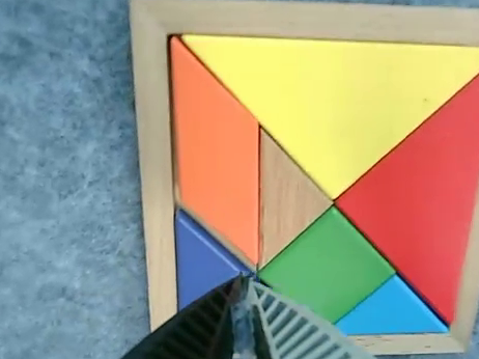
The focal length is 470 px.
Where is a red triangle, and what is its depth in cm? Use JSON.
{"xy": [412, 204], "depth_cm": 16.1}
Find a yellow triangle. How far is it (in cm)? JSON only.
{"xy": [338, 102], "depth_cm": 14.7}
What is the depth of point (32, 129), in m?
0.152
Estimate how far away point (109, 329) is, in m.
0.176
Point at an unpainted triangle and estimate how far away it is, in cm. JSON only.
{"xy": [291, 200], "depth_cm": 15.7}
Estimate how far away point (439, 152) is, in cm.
15.7
